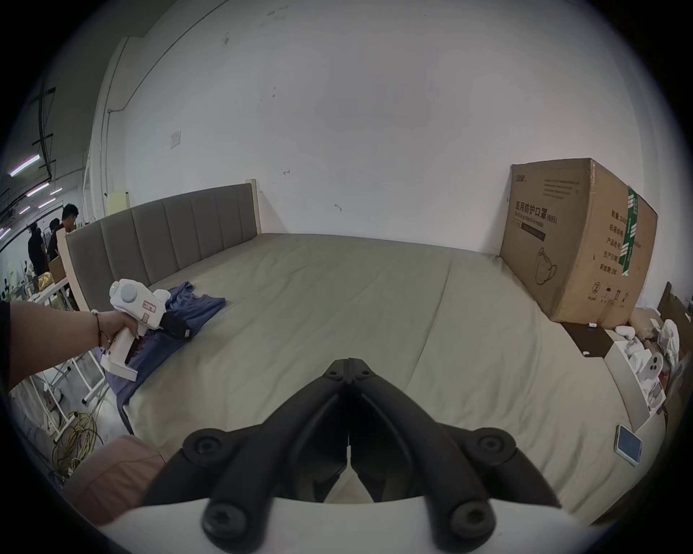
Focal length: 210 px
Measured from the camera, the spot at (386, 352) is 37.8 cm away.
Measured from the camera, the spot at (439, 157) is 84.0 cm away.
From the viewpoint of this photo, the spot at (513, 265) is 73.5 cm away.
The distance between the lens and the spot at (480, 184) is 82.4 cm.
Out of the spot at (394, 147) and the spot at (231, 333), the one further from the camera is the spot at (394, 147).
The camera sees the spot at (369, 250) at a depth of 92.8 cm.
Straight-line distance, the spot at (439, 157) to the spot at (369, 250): 60.3 cm.
